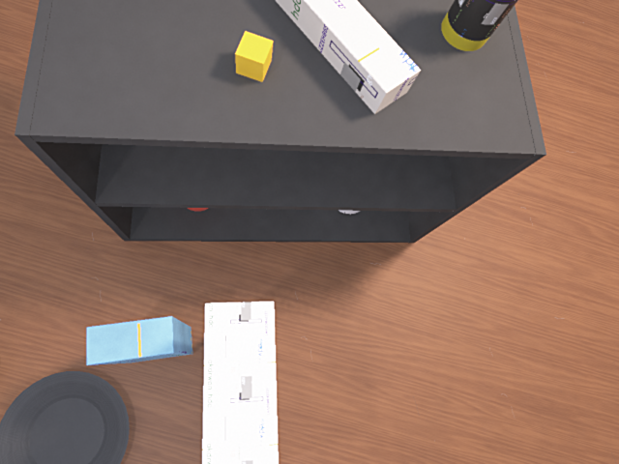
Can you tell if the box at [138, 341] is more than 90 cm away from the camera? Reply YES or NO.
NO
Estimate the extra distance from the camera to pixel [328, 214] compared with pixel [130, 43]. Answer in cm.
33.1 cm
Does the camera see pixel [576, 253] from a shorter distance than the cube at [253, 56]? Reply YES or NO.
NO
